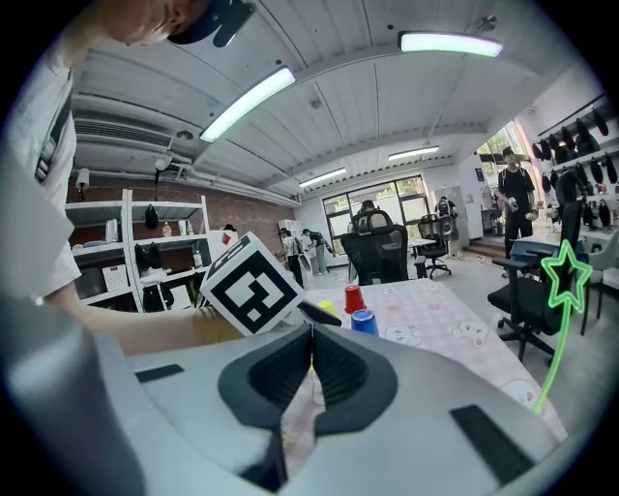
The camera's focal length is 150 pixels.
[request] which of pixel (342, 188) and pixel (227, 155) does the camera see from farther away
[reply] Pixel (342, 188).
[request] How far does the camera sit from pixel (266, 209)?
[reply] 3.91 m.
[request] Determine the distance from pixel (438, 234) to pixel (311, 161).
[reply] 3.09 m.
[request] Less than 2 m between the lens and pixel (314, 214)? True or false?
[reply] False.
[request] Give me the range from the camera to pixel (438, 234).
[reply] 2.33 m.
